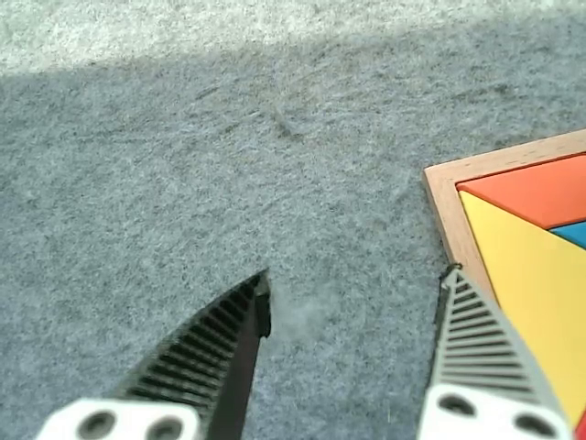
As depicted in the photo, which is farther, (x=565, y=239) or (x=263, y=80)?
(x=263, y=80)

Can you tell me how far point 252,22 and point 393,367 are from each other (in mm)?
189

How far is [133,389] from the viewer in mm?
82

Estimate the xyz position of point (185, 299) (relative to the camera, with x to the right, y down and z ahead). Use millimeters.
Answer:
(-47, 35, 183)

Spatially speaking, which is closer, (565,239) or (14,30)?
(565,239)

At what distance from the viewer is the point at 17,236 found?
8.30 inches

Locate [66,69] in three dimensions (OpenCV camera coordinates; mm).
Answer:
(-133, -88, 245)

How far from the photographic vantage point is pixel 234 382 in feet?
0.313

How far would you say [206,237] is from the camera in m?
0.190

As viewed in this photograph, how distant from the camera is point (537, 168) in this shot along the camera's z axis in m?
0.162

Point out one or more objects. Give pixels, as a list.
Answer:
- sunlit band (275,22)

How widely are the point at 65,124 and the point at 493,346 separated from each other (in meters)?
0.234

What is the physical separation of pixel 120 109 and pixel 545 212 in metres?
0.209

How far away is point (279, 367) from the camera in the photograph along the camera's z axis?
0.542 ft

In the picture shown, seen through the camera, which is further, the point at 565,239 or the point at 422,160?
the point at 422,160

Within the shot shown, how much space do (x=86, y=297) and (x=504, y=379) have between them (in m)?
0.177

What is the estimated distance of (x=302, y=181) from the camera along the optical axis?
0.624ft

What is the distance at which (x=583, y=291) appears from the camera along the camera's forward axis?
0.473ft
